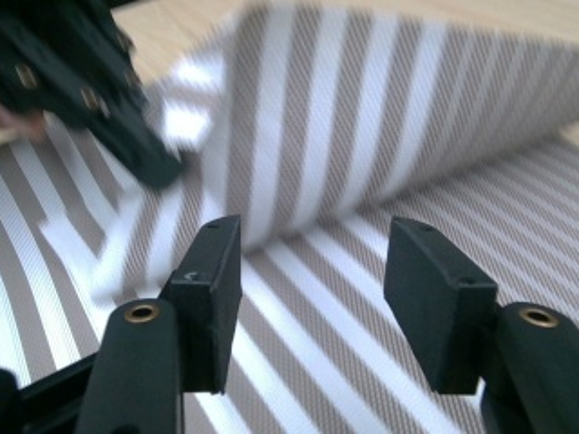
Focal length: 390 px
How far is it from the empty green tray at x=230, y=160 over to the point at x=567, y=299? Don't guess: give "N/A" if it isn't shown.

N/A

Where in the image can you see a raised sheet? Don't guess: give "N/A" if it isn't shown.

x=398, y=100

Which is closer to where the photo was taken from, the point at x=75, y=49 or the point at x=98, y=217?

The point at x=75, y=49

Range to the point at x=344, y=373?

17.5 cm

